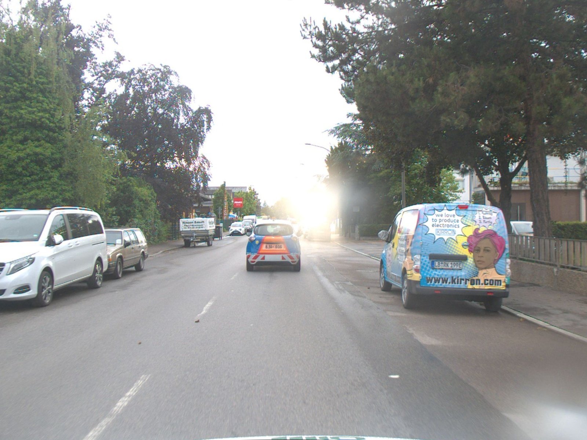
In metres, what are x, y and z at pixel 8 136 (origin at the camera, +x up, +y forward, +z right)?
(2.83, 20.87, -10.10)

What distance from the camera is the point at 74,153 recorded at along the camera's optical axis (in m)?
22.4

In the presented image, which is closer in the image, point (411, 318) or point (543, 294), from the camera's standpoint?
point (411, 318)

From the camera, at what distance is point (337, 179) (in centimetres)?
5154

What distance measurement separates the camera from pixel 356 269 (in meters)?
18.7

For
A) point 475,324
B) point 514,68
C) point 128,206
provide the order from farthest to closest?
1. point 128,206
2. point 514,68
3. point 475,324

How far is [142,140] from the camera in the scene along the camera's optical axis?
146 ft

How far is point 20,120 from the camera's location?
20.8 m

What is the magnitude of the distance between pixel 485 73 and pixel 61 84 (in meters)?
16.0

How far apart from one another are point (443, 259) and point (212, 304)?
4144mm

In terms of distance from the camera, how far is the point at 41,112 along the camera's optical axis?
838 inches

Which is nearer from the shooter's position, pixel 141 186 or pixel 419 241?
pixel 419 241

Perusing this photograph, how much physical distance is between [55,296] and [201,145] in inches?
1409

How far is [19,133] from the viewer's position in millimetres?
20990

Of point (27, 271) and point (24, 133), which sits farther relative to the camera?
point (24, 133)

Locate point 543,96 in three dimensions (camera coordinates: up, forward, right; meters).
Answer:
(2.54, 12.88, 5.42)

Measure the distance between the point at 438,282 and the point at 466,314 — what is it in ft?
2.22

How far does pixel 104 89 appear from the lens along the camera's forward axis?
39795 mm

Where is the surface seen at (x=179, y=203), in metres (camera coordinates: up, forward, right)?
(1.16, 44.43, -8.54)

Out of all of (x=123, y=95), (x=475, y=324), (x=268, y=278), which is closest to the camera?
(x=475, y=324)

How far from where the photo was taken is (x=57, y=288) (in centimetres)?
1215

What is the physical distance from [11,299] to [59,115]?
1216cm

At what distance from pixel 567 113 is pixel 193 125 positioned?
36.0m
